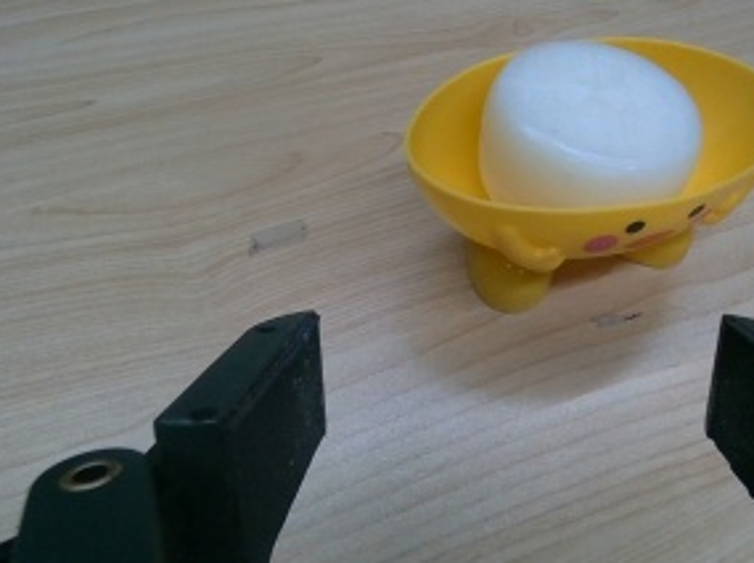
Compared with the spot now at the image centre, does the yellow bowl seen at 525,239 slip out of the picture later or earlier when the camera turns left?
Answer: Earlier.
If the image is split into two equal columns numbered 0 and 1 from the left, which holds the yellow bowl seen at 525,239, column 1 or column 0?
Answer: Column 1.
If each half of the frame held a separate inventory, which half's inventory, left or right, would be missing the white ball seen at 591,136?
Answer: Left.
